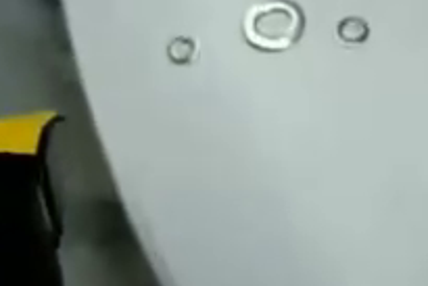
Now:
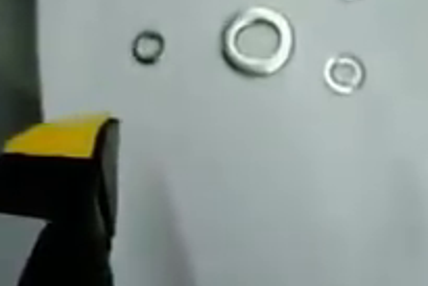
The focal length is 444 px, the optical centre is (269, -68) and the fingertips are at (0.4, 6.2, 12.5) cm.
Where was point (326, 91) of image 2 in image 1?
[339, 48]
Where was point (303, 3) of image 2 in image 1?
out of view
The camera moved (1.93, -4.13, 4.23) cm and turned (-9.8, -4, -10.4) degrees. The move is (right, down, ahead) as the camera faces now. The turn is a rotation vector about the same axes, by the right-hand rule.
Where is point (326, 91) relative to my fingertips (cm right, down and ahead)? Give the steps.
In image 1: (339, 48)
Lens distortion: large, but it has little effect on this depth
Corrected for the turn = (339, 48) rotated by (9.8, 4, 10.4) degrees = (353, -16)
Shift in y = -16 - 91 = -107 px
Pixels from centre = -16 - (-68) = 52 px
Depth = (focal length * move down - pixels from centre * move ahead) / shift = (444 * (-4.13) - 52 * 4.23) / (-107) = (-1833.72 - 219.96) / (-107) = -2053.68 / (-107) = 19.2 cm
Right of the camera: about 2.6 cm
Down from the camera: about 7.2 cm
From the fingertips = (right, down, depth) - fingertips = (2.6, 7.2, 19.2) - (0.4, 6.2, 12.5) = (2.2, 1.0, 6.7) cm
Between the fingers? no
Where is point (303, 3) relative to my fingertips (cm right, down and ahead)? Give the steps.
In image 1: out of view, so can't triangulate
Depth by eye: about 22.0 cm
Right of the camera = (x - centre x) * depth / focal length = (303 - 269) * 22.0 / 444 = 1.7 cm
Down from the camera = (y - centre y) * depth / focal length = (3 - (-68)) * 22.0 / 444 = 3.5 cm
From the fingertips = (right, down, depth) - fingertips = (1.7, 3.5, 22.0) - (0.4, 6.2, 12.5) = (1.3, -2.7, 9.5) cm
Between the fingers? no
